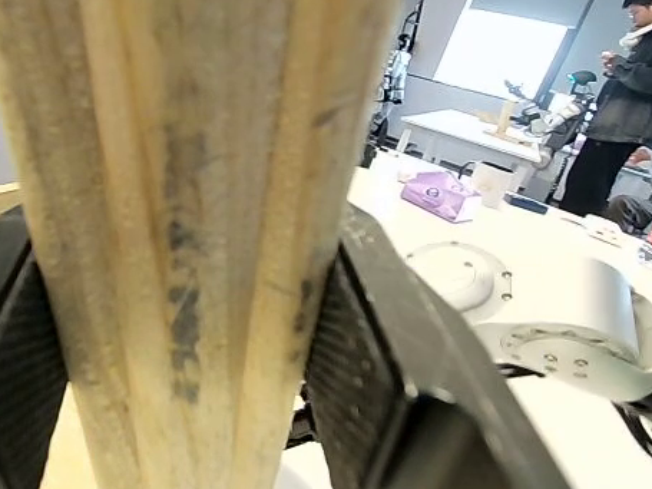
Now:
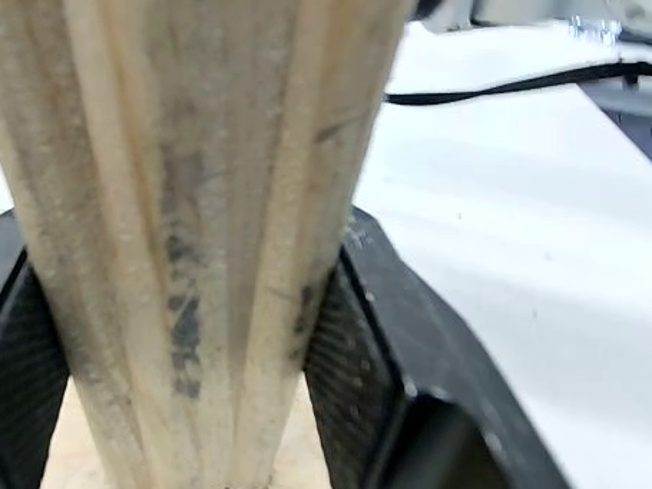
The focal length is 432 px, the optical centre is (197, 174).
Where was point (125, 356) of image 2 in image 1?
moved
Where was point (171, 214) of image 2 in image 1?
moved
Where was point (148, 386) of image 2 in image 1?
moved
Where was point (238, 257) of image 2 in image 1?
moved
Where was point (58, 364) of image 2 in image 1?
on the gripper
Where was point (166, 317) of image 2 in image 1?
moved
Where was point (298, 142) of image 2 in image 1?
moved
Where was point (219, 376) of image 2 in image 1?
moved
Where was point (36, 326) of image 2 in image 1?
on the gripper
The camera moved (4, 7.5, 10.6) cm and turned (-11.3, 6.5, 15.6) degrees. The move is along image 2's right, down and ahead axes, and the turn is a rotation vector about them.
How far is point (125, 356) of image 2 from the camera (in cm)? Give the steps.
In image 1: it moved, so can't triangulate
Depth ≈ 6.9 cm
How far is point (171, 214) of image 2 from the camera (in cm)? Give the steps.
In image 1: it moved, so can't triangulate
Depth ≈ 5.7 cm
